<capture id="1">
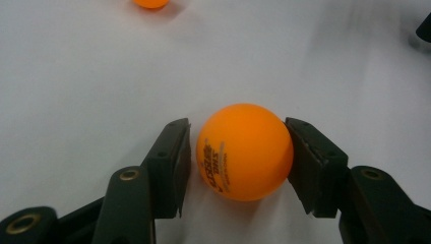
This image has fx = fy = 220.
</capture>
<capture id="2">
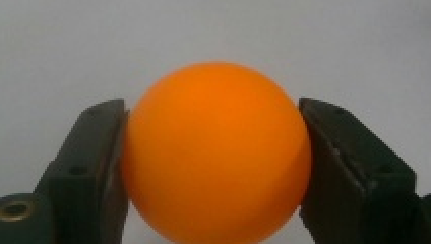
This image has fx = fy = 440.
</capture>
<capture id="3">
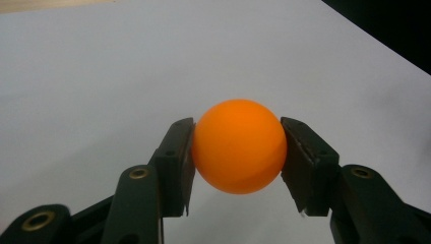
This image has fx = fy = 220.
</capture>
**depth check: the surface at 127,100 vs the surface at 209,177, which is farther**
The surface at 127,100

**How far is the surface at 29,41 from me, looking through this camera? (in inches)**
Around 8 in

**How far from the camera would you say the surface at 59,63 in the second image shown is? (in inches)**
Around 7 in

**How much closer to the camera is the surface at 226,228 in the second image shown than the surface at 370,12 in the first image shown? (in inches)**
6 in

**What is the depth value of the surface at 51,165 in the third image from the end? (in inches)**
Around 4 in

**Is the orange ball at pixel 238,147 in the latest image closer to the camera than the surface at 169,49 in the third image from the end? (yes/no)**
Yes

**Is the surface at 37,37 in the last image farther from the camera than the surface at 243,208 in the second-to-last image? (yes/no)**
Yes

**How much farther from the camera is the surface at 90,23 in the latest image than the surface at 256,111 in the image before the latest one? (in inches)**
7 in

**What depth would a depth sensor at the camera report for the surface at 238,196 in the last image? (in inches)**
Around 7 in

